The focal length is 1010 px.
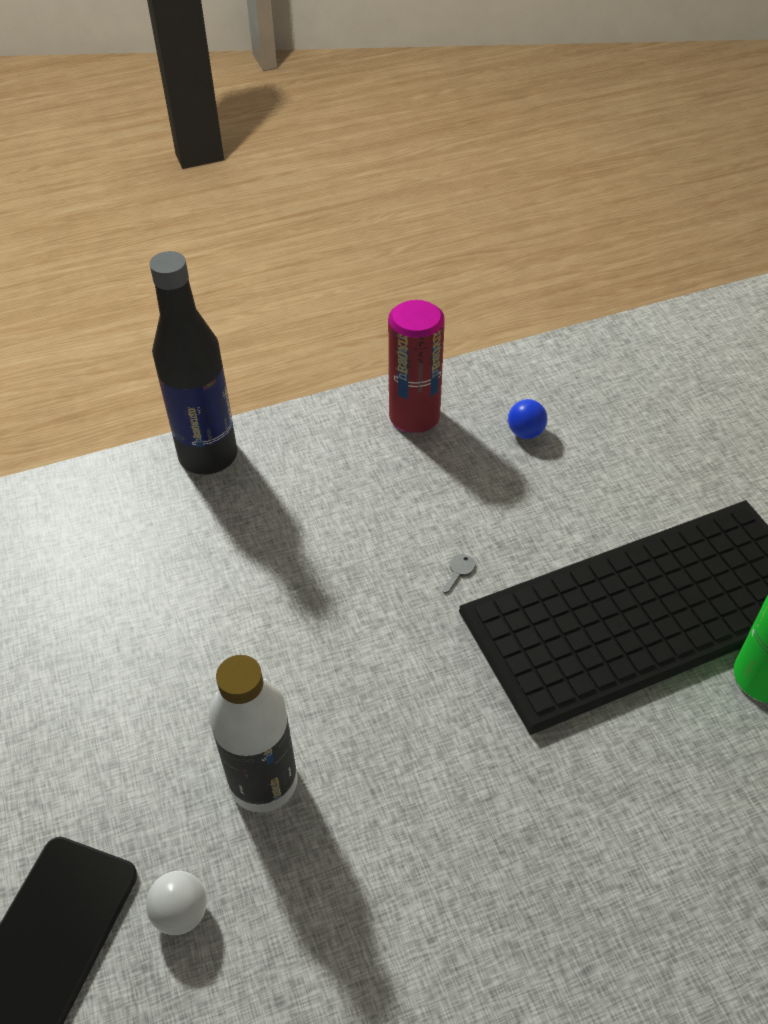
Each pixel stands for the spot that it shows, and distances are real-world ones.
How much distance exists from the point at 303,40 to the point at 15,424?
193.6 centimetres

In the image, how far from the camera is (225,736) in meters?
0.686

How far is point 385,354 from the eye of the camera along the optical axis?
2.503 m

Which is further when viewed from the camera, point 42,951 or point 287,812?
point 287,812

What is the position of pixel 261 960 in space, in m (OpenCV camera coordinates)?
(-0.085, 0.313, 0.702)

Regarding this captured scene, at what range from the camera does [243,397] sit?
2409 millimetres

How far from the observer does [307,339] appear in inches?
100.09

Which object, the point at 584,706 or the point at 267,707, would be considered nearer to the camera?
the point at 267,707

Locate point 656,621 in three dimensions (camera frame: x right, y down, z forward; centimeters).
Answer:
(23.4, 9.4, 86.2)

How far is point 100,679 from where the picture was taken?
84.7 centimetres

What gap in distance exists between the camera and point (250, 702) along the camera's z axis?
26.42 inches

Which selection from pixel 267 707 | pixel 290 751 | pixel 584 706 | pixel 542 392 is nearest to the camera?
pixel 267 707

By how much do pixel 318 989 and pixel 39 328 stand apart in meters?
2.217

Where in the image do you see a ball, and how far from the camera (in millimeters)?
(176, 903), 687 millimeters

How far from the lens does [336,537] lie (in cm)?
94.2

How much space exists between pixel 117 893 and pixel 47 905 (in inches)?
1.95

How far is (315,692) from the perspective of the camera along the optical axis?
2.746 ft

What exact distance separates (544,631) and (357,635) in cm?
16.0
